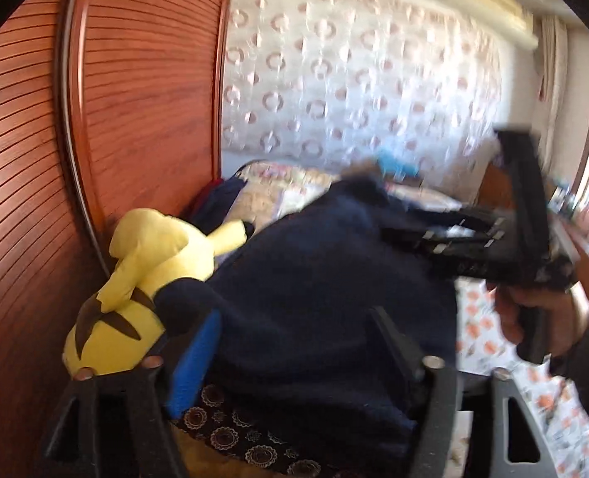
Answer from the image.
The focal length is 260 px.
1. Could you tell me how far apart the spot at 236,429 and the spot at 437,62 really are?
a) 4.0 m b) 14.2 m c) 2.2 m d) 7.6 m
c)
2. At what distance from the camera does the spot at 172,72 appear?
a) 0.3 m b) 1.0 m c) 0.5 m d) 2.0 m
c)
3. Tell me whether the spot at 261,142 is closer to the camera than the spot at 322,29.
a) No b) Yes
a)
